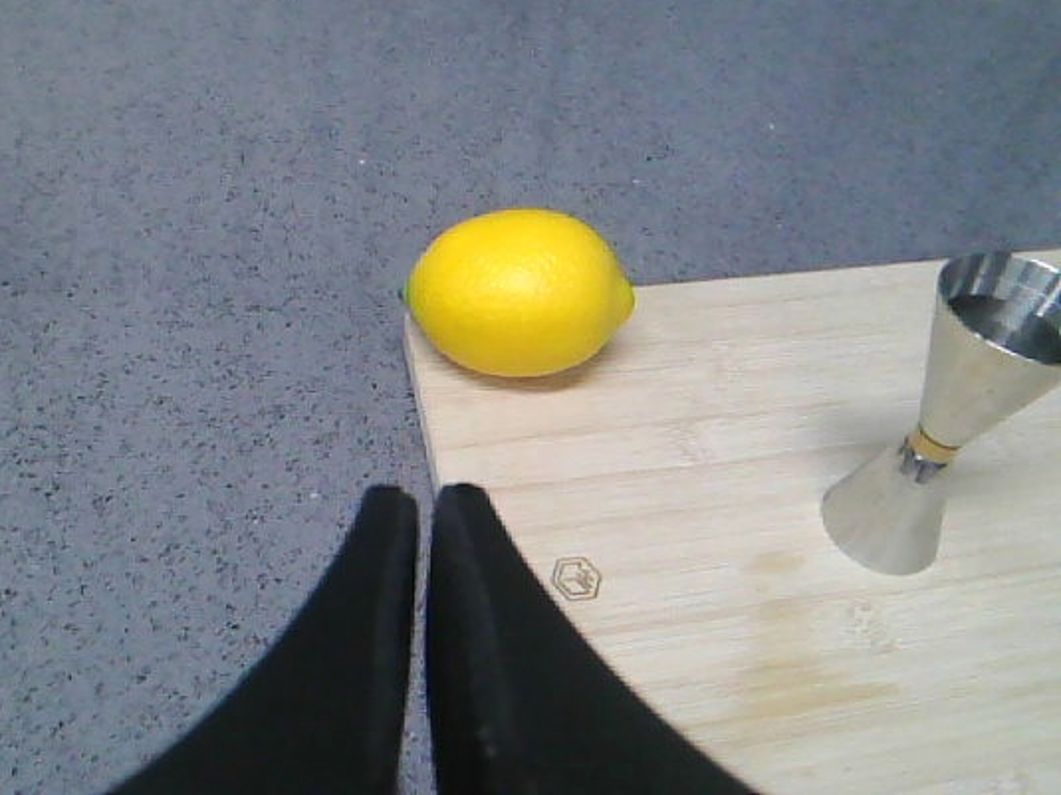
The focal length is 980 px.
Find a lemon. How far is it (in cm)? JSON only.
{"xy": [516, 294], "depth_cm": 36.5}
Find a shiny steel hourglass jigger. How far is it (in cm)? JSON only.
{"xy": [992, 363], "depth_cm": 27.8}
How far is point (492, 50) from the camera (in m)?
0.632
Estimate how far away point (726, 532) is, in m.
0.360
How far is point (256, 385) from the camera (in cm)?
42.2
